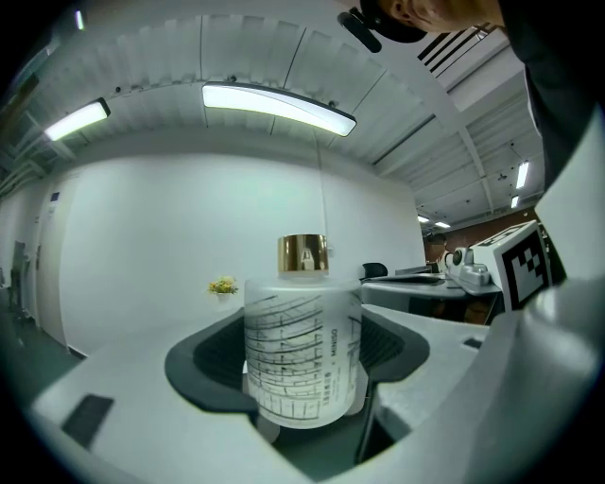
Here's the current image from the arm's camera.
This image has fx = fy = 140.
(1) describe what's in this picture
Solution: A fisheye view of an indoor workspace with a frosted bottle with a gold cap between dark gripper fingers, a white wall and a small yellow-flowered plant behind it, and part of a person at the top right.
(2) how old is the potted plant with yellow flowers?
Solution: Can't tell from the photo.
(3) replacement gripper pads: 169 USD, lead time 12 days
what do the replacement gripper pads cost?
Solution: The replacement gripper pads cost 169 USD.
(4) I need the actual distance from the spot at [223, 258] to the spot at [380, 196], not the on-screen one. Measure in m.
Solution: About 1.96 metres.
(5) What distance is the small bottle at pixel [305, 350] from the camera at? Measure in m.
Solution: About 0.05 metres.
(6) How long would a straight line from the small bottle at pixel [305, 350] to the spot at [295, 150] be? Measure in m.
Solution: About 1.73 metres.
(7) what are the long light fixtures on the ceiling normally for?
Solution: They light up the room.
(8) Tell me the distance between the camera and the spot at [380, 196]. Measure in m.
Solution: About 1.75 metres.
